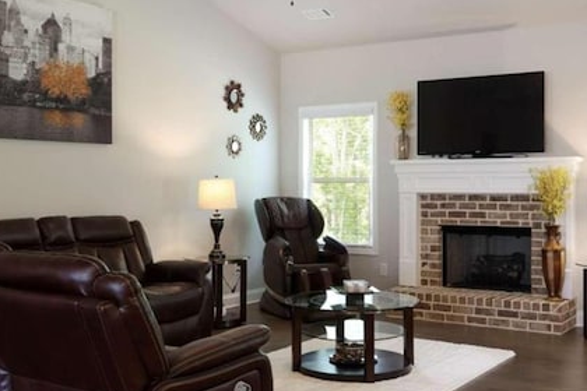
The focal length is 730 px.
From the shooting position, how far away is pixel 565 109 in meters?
6.63

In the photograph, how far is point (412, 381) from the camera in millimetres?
4721

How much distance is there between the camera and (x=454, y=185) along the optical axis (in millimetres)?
7075

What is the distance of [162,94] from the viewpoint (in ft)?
22.6

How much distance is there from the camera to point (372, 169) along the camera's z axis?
7.88 metres

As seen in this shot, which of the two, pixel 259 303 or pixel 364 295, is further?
pixel 259 303

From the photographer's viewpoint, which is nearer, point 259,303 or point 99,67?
point 99,67

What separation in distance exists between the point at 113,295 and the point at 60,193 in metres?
3.58

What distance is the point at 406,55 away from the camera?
759 centimetres

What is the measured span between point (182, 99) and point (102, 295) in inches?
183

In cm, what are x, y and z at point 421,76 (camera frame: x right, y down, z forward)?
(132, -123, 749)

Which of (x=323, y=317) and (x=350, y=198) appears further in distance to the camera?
(x=350, y=198)

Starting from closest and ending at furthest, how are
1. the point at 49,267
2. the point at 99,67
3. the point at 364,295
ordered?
the point at 49,267 → the point at 364,295 → the point at 99,67

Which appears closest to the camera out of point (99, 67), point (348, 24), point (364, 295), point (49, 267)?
point (49, 267)

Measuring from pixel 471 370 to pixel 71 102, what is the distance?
372 cm

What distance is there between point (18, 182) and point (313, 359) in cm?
259

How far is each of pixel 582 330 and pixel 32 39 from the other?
517 cm

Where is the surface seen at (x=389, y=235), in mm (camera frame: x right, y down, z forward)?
(1012, 419, 7738)

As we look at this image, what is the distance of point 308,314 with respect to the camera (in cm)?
684

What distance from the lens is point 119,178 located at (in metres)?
6.47

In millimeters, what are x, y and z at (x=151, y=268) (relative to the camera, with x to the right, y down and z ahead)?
(-1155, 596, 6100)

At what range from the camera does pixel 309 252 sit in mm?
7541

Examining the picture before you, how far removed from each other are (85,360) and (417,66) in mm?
5523
